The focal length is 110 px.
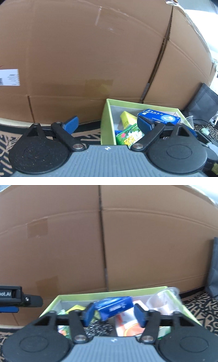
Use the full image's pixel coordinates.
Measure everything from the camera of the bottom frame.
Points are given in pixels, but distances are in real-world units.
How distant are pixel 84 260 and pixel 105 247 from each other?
5.5 cm

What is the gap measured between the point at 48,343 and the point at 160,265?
1.024ft

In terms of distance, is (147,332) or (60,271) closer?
(147,332)

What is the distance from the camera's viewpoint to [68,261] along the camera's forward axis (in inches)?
9.85

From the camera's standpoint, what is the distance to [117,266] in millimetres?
276

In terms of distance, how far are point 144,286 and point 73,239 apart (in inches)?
8.52

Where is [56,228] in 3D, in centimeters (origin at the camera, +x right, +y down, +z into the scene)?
(-11.9, -10.4, 23.0)

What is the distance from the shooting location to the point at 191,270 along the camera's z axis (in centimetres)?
32.5

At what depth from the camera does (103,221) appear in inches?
9.81

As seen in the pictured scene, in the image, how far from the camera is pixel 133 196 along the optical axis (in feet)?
0.80

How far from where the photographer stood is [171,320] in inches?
3.02

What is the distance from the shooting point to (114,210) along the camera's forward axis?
0.809 feet

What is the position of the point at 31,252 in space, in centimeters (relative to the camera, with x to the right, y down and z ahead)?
(-18.3, -5.5, 22.5)

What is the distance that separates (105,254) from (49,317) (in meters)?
0.21

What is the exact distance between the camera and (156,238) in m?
0.28

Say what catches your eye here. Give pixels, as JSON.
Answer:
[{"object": "lime-green open box", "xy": [83, 296]}, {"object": "black-and-tan patterned mat", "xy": [213, 323]}, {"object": "blue carton", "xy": [115, 307]}, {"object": "orange-and-white packet", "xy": [129, 327]}, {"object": "clear plastic cup", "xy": [163, 301]}]

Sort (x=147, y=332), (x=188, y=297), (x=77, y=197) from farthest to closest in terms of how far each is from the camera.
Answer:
(x=188, y=297), (x=77, y=197), (x=147, y=332)

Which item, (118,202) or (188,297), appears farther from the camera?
(188,297)
